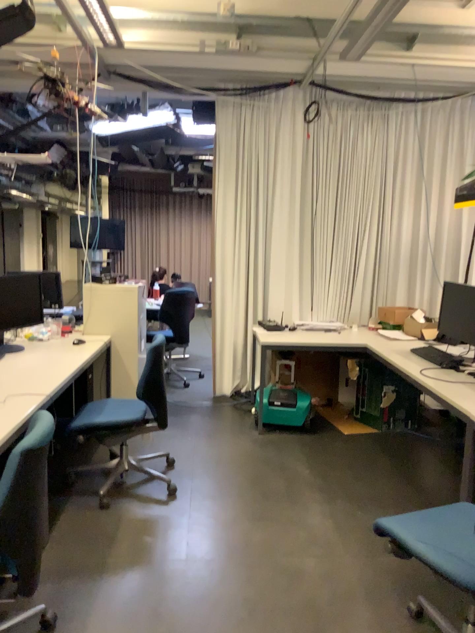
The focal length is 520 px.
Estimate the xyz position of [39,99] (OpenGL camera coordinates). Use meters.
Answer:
(-1.10, 1.20, -2.90)

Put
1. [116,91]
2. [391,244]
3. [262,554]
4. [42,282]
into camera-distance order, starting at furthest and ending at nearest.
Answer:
[391,244], [116,91], [42,282], [262,554]

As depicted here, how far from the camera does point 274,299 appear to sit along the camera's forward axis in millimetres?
4930

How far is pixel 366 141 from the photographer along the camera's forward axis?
15.5 feet

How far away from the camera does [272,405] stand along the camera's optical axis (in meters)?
4.18

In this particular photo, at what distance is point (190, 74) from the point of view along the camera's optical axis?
4293 mm

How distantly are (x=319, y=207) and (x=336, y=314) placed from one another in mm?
1000

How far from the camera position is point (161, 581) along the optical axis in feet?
7.41

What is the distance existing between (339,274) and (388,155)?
1.15 m

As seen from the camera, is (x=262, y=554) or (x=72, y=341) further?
(x=72, y=341)

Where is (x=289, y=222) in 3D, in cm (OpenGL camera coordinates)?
(47, 84, -480)

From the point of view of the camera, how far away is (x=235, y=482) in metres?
3.23

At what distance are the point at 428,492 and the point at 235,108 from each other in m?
3.43

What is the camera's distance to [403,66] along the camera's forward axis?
13.3ft

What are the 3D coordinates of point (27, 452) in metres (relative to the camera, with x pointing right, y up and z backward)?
(-0.65, -0.43, -1.62)

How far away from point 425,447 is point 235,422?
1.48 m

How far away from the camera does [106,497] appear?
294 centimetres

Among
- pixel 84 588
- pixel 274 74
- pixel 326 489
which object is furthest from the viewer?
pixel 274 74

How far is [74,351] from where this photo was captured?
337 centimetres

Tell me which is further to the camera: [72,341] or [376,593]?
[72,341]

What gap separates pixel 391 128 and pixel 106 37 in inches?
99.2

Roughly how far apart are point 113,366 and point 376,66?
121 inches

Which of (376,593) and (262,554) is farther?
(262,554)
